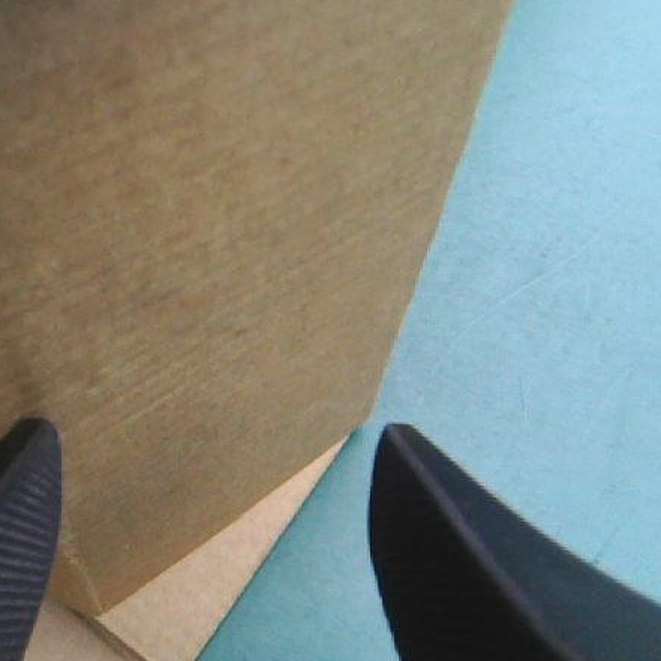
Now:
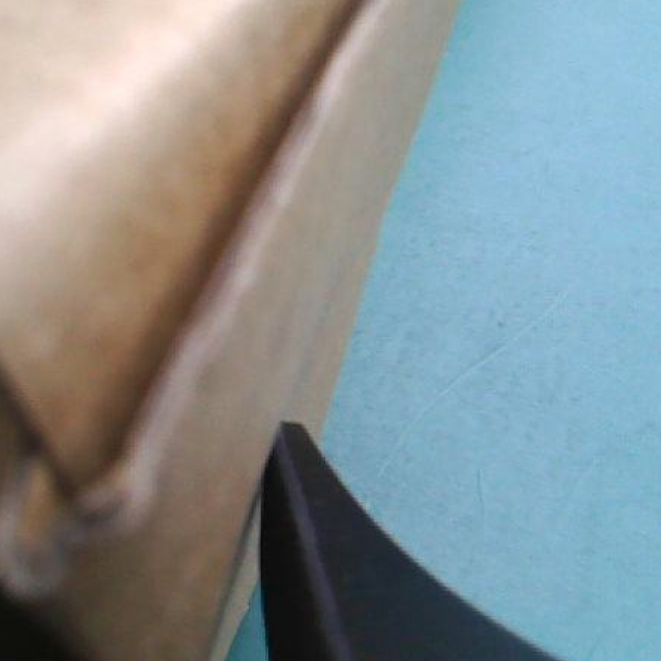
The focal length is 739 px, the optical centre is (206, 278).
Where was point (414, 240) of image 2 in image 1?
[466, 181]
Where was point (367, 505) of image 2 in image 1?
[421, 400]
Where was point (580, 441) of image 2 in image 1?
[613, 355]
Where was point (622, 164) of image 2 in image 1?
[658, 122]
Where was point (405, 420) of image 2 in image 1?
[455, 331]
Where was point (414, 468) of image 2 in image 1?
[463, 371]
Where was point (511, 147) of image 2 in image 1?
[557, 104]
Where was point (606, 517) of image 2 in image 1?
[634, 418]
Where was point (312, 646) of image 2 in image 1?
on the gripper
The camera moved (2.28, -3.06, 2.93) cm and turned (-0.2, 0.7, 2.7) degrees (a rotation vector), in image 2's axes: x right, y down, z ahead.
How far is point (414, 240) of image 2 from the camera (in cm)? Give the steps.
Match in image 1: (466, 181)
Lens distortion: small
Without the rotation = (466, 181) rotated by (0.2, -0.7, -2.7) degrees = (451, 167)
Disparity in y = 167 - 240 = -73 px
Pixels from centre = 167 - 278 = -111 px
Depth = (focal length · move down - pixels from centre · move ahead) / disparity = (739 · (-3.06) - (-111) · 2.93) / (-73) = (-2261.34 - (-325.23)) / (-73) = -1936.11 / (-73) = 26.5 cm
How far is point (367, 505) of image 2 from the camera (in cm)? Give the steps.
Match in image 1: (421, 400)
Lens distortion: small
Without the rotation = (421, 400) rotated by (0.2, -0.7, -2.7) degrees = (417, 387)
Disparity in y = 387 - 505 = -118 px
Pixels from centre = 387 - 278 = 109 px
Depth = (focal length · move down - pixels from centre · move ahead) / disparity = (739 · (-3.06) - 109 · 2.93) / (-118) = (-2261.34 - 319.37) / (-118) = -2580.71 / (-118) = 21.9 cm
